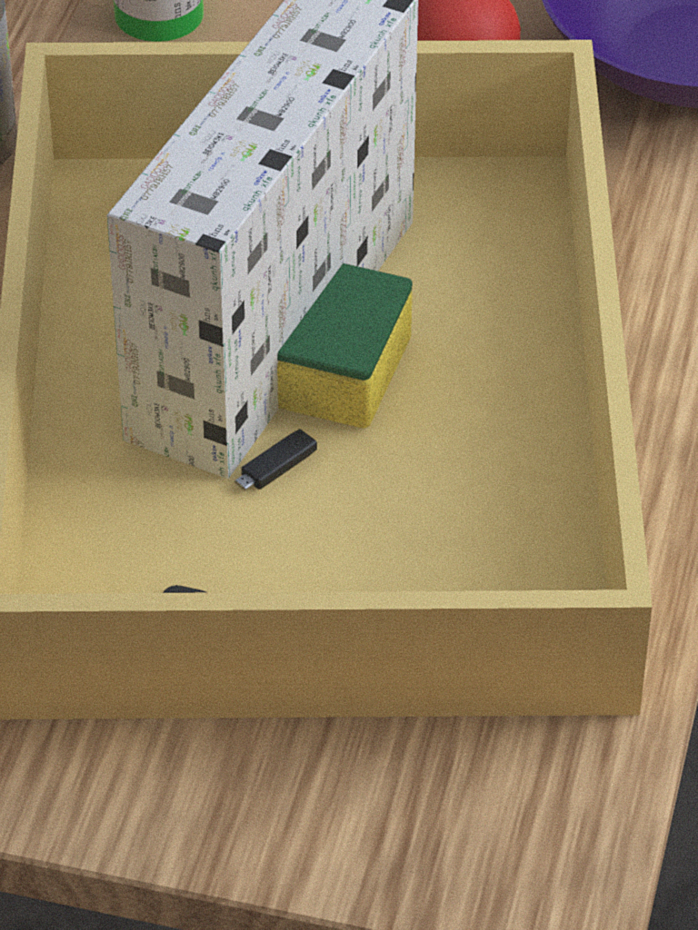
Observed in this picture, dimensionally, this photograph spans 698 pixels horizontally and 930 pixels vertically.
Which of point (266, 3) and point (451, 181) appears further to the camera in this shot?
point (266, 3)

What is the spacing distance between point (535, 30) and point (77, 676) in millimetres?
557

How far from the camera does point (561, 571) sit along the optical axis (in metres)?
1.46

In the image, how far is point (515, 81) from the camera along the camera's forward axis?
1.63 meters

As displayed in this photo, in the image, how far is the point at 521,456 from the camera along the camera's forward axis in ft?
4.95

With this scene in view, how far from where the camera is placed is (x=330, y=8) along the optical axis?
151.3 centimetres

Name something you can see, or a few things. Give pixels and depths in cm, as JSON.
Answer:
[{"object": "plug", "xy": [276, 460], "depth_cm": 149.6}]

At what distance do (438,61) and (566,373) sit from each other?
0.630ft

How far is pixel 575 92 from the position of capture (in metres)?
1.60

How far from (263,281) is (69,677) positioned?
216 mm

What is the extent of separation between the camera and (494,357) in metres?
1.56

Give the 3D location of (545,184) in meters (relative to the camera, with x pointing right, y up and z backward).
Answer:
(0.106, 0.152, -1.651)

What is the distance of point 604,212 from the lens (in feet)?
5.01

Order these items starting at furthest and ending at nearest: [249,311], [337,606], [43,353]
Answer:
[43,353] > [249,311] > [337,606]

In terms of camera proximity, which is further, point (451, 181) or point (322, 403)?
point (451, 181)

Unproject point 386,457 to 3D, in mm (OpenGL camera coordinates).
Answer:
(19, 4, -1509)

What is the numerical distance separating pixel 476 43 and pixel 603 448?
0.904 feet

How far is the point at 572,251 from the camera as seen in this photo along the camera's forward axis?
161.4 centimetres
